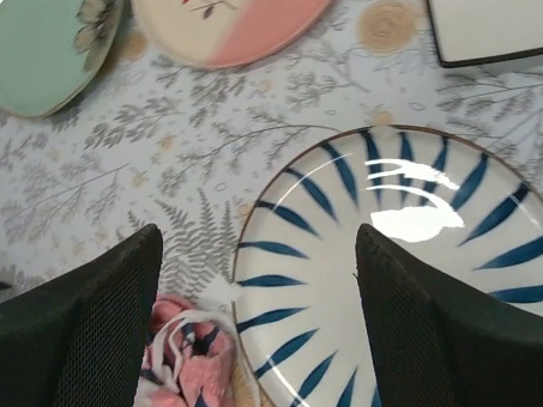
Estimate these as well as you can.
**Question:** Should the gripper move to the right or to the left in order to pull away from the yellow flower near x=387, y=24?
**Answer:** Left

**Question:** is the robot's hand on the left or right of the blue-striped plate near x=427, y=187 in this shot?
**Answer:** Left

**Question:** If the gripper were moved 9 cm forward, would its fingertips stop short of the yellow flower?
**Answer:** Yes

